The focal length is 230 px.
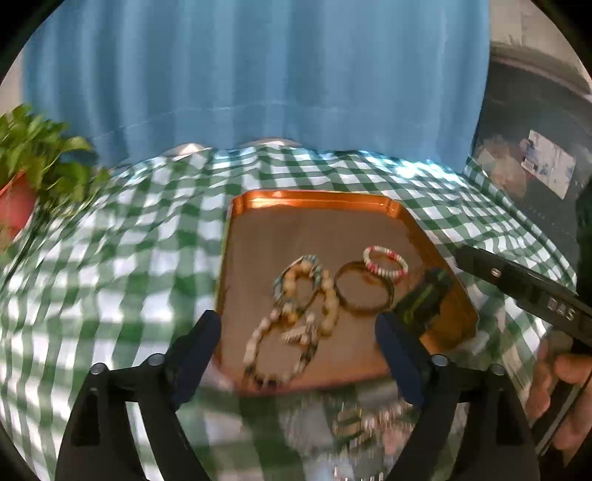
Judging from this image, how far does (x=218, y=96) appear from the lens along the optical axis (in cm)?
35.2

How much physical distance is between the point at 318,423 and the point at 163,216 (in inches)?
11.90

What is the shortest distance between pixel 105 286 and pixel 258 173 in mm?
302

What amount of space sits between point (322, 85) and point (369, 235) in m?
0.31

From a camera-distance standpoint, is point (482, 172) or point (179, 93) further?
point (482, 172)

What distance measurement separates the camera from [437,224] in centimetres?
32.1

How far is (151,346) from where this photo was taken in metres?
0.15

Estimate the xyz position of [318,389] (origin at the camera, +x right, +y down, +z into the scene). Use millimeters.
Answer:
(16, 101, 143)

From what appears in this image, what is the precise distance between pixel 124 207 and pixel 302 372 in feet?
1.14

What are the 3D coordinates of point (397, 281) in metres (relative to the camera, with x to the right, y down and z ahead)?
(0.111, 0.034, 0.232)

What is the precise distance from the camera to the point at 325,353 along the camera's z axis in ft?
0.56

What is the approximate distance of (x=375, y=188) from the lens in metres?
0.38

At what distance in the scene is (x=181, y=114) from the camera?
0.39m

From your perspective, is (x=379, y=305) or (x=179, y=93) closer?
(x=379, y=305)

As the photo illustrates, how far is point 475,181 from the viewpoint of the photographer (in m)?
0.49

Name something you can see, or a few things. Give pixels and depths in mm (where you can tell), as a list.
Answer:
- copper tray (259, 237): 269 mm
- blue curtain (259, 74): 363 mm
- brown bangle (365, 291)

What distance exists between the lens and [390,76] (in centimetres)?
33.7

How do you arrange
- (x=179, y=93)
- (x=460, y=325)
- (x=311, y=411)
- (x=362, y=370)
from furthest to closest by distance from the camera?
(x=179, y=93)
(x=460, y=325)
(x=362, y=370)
(x=311, y=411)
